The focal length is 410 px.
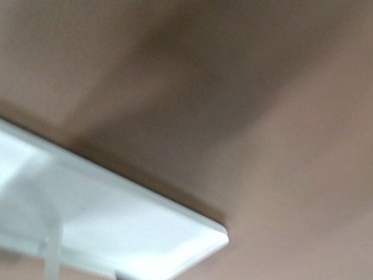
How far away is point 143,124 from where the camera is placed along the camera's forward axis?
258 millimetres

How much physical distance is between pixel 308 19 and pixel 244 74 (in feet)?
0.154

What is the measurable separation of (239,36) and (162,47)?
0.136 feet

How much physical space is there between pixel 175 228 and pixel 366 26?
206mm

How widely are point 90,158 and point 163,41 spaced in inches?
3.77

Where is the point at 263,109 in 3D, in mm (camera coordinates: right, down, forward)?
(50, -19, 259)

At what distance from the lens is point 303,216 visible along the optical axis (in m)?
0.351

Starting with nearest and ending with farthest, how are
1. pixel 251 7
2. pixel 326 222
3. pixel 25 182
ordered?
pixel 251 7 < pixel 25 182 < pixel 326 222

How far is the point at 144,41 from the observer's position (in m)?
0.220

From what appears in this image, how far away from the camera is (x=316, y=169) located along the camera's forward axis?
0.307 meters

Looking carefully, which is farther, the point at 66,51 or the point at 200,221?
the point at 200,221

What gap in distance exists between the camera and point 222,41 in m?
0.223

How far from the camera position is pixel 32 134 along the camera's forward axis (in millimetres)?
255

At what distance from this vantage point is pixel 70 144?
0.867ft

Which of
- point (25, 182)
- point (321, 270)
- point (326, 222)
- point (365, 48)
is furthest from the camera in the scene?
point (321, 270)

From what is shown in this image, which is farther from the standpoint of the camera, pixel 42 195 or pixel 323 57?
pixel 42 195

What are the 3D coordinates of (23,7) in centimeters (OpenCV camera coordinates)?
(-7.3, -5.9, 20.4)

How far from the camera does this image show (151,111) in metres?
0.252

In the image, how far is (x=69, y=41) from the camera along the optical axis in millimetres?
217

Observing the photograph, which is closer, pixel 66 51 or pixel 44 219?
pixel 66 51

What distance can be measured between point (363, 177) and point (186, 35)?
0.197 meters

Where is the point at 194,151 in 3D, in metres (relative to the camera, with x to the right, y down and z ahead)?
(0.006, 0.008, 0.280)

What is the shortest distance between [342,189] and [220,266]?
0.145 meters
